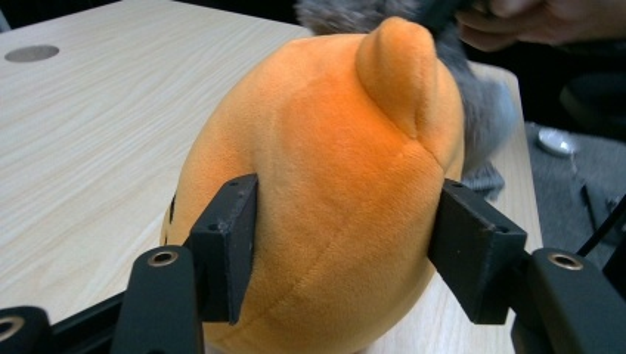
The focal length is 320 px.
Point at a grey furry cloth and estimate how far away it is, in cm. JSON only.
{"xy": [329, 16], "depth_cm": 13.4}
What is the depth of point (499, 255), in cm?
6.4
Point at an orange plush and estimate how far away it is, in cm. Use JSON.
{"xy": [337, 121], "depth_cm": 8.2}
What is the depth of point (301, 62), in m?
0.092
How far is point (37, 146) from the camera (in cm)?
24.3
